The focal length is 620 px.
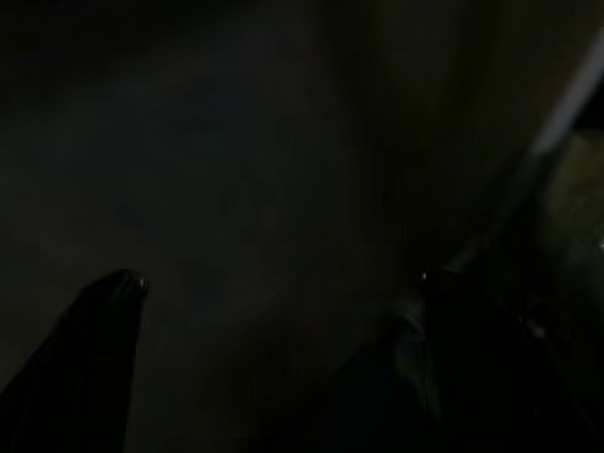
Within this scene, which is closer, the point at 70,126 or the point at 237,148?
the point at 70,126

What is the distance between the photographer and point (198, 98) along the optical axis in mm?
244

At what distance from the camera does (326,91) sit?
319 millimetres

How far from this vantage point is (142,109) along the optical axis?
222 mm

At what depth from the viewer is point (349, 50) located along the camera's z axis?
31.1 centimetres

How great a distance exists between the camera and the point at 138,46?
0.658ft

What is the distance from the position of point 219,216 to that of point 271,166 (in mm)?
38

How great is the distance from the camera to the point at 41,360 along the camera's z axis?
8.1 cm

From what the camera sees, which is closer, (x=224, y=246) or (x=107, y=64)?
(x=107, y=64)

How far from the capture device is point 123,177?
0.24 m

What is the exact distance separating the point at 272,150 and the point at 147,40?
12.2cm

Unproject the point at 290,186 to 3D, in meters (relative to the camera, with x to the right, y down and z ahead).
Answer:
(-0.007, -0.024, 0.356)

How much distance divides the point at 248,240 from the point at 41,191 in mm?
166

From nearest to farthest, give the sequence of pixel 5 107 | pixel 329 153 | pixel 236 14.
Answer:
pixel 5 107, pixel 236 14, pixel 329 153

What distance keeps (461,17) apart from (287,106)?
0.15m

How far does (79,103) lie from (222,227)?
14.1 cm

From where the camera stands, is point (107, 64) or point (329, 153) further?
point (329, 153)

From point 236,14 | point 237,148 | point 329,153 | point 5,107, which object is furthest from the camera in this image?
point 329,153

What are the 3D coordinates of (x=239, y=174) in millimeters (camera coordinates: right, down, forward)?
(-31, -27, 307)

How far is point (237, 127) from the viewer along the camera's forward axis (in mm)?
279

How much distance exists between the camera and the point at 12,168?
0.629 ft

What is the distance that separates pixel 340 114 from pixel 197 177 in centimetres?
10.5

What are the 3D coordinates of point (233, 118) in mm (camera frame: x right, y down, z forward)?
(-31, -49, 272)
